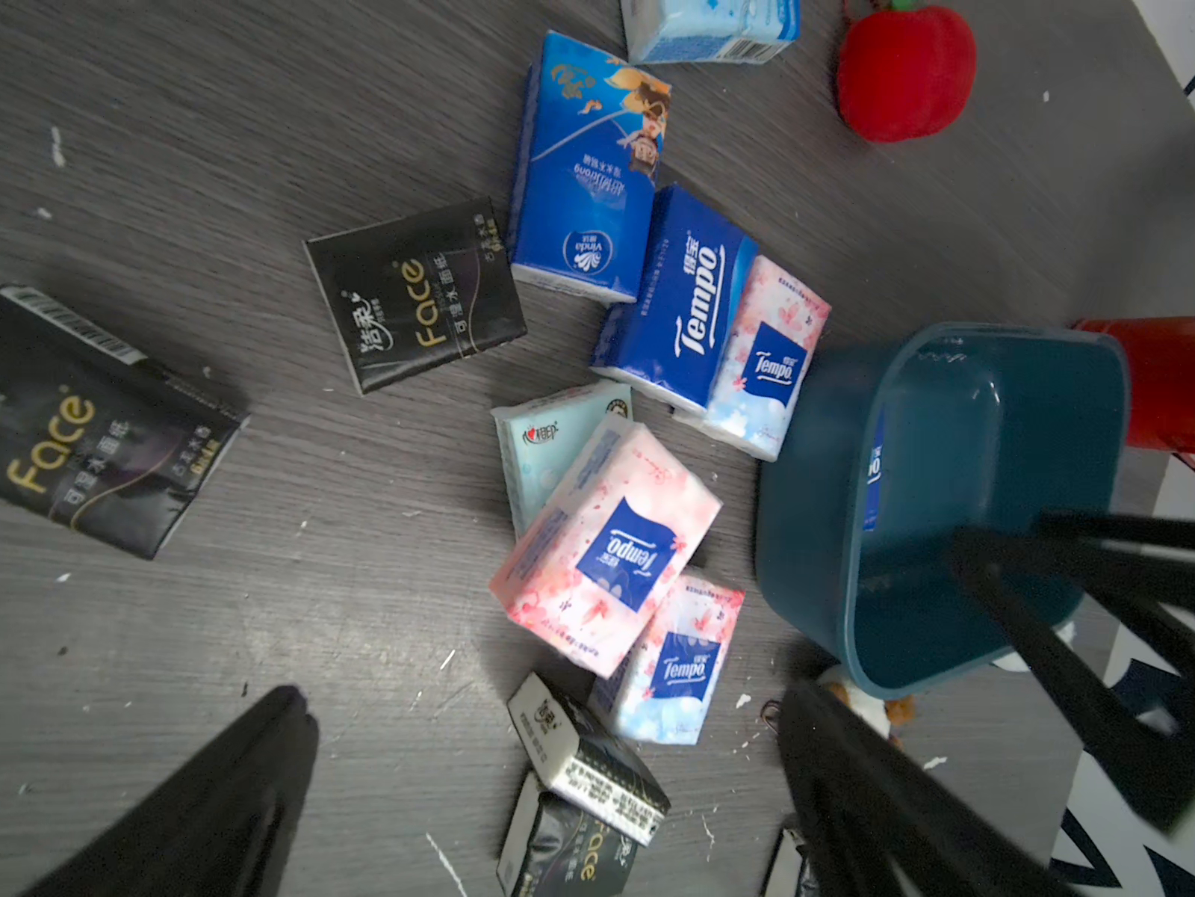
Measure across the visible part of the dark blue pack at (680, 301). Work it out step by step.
Real span ≈ 7.4 cm
Edges: (643, 392), (718, 213)
Span in pixels = sqrt((718 - 643)^2 + (392 - 213)^2) = 194 px
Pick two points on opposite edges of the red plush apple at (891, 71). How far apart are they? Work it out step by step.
Real span ≈ 6.5 cm
Edges: (838, 71), (975, 71)
Span in pixels = 975 - 838 = 137 px
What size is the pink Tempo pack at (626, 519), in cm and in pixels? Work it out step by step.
Real span ≈ 7.0 cm
Edges: (544, 638), (671, 455)
Span in pixels = sqrt((671 - 544)^2 + (638 - 455)^2) = 223 px
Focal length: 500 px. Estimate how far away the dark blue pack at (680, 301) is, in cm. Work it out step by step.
Distance = focal length * real span / span in pixels = 500 * 7.4 / 194 = 19.1 cm
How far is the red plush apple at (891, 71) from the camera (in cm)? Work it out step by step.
Distance = focal length * real span / span in pixels = 500 * 6.5 / 137 = 23.7 cm
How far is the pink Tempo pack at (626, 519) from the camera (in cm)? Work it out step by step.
Distance = focal length * real span / span in pixels = 500 * 7.0 / 223 = 15.7 cm
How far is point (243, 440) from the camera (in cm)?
16.9
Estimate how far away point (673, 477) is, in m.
0.17
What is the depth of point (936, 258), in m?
0.31
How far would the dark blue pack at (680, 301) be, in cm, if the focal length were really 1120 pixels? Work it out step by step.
Distance = focal length * real span / span in pixels = 1120 * 7.4 / 194 = 42.7 cm
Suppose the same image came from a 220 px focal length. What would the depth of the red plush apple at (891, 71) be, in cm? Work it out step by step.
Distance = focal length * real span / span in pixels = 220 * 6.5 / 137 = 10.4 cm
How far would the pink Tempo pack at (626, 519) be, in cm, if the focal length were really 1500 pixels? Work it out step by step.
Distance = focal length * real span / span in pixels = 1500 * 7.0 / 223 = 47.1 cm
